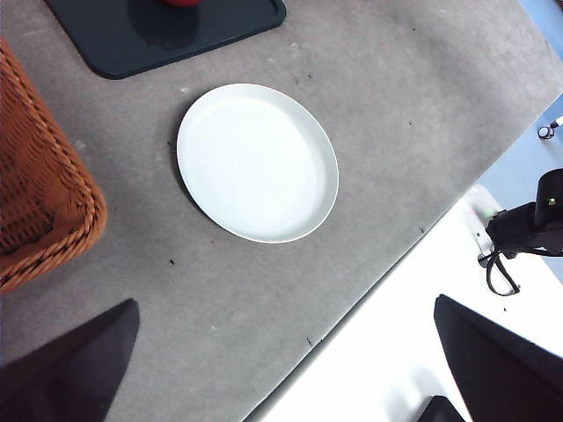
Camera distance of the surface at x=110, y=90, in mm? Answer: Approximately 402 mm
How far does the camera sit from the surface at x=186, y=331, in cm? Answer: Approximately 36.3 cm
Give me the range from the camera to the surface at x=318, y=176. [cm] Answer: Approximately 47.4 cm
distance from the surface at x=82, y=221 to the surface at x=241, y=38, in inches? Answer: Approximately 12.3 in
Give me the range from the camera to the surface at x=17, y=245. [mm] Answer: Approximately 328 mm
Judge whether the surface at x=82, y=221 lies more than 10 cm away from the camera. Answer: Yes
